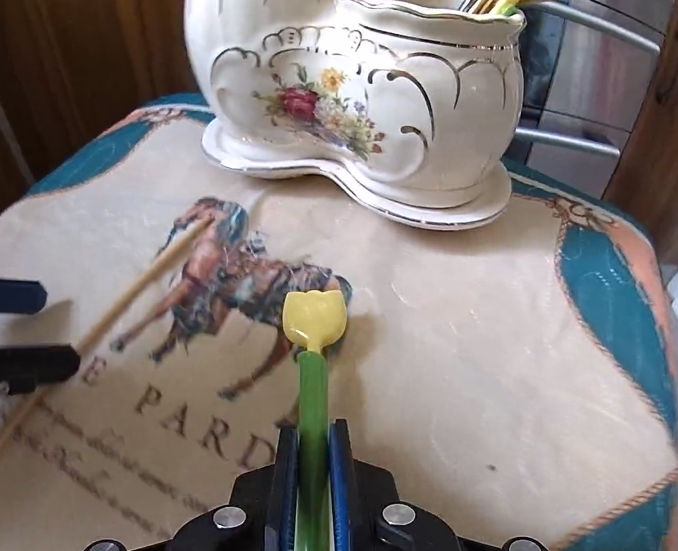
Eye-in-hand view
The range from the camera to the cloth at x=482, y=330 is 16.9 cm.
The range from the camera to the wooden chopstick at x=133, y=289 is 18.2 cm.
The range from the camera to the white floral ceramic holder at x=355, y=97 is 15.9 cm.
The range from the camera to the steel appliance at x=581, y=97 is 52.9 cm.
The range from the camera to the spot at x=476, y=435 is 13.6 cm.
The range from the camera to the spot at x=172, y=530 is 11.0 cm.
